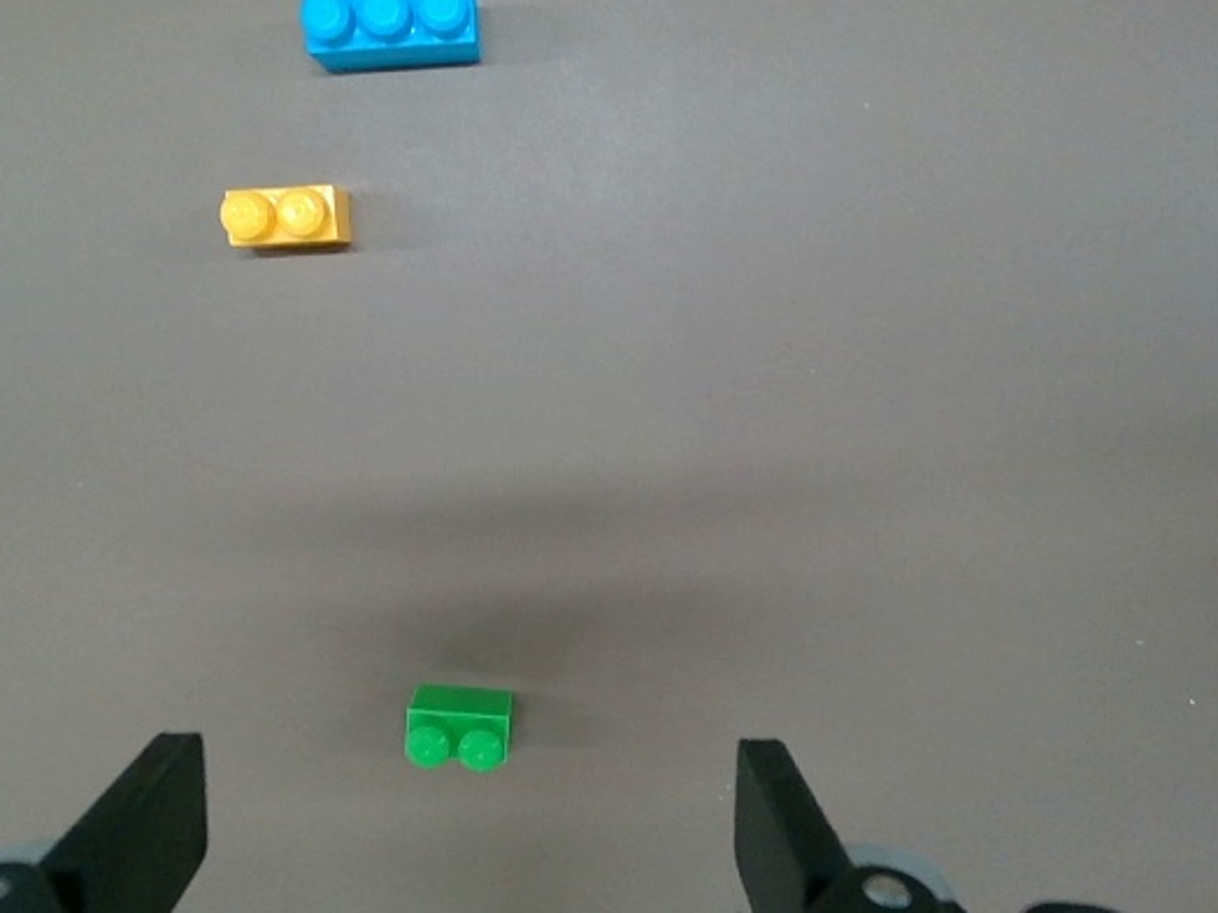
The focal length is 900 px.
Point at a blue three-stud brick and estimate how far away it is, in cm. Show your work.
Position in the image: (377, 29)
Endpoints: (306, 30), (478, 20)
Span in the image = sqrt((478 - 306)**2 + (30 - 20)**2) = 172 px
True span ~ 9.3 cm
Distance = focal length * true span / span in the image = 900 * 9.3 / 172 = 48.7 cm
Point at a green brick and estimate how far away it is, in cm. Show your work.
Position in the image: (456, 721)
Endpoints: (406, 722), (511, 731)
Span in the image = sqrt((511 - 406)**2 + (731 - 722)**2) = 105 px
True span ~ 6.3 cm
Distance = focal length * true span / span in the image = 900 * 6.3 / 105 = 54.0 cm
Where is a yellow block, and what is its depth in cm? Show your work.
Position in the image: (289, 214)
Endpoints: (221, 217), (347, 217)
Span in the image = 347 - 221 = 126 px
True span ~ 6.9 cm
Distance = focal length * true span / span in the image = 900 * 6.9 / 126 = 49.3 cm
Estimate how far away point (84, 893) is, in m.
0.12
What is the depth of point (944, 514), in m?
0.56
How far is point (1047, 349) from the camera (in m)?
0.55
